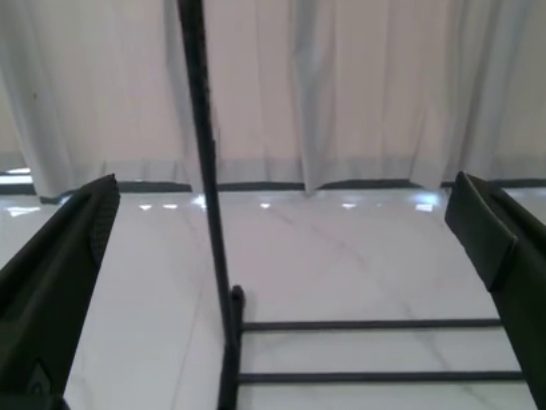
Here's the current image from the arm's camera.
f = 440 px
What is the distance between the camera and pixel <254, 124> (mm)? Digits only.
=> 1496
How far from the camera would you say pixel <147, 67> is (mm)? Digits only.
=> 1366
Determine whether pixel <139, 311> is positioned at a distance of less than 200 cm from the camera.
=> yes
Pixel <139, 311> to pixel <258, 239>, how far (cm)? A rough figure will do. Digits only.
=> 42
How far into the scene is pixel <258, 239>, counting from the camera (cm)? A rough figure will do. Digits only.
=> 133
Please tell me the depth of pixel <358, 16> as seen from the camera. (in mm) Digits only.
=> 1322
